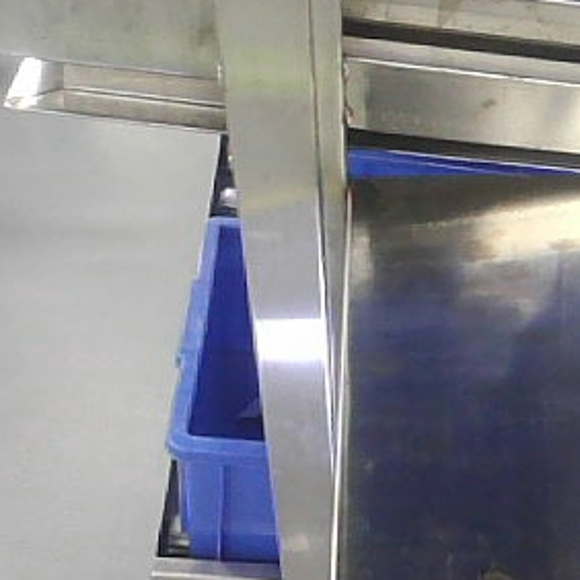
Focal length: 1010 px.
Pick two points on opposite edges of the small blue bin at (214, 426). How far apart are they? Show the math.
Actual size ≈ 26.5 cm
Opposite edges: (196, 281), (231, 560)
Size in pixels = √((231 − 196)² + (560 − 281)²) = 281 px
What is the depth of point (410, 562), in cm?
37.8
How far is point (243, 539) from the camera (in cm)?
92.9
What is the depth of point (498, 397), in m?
0.444
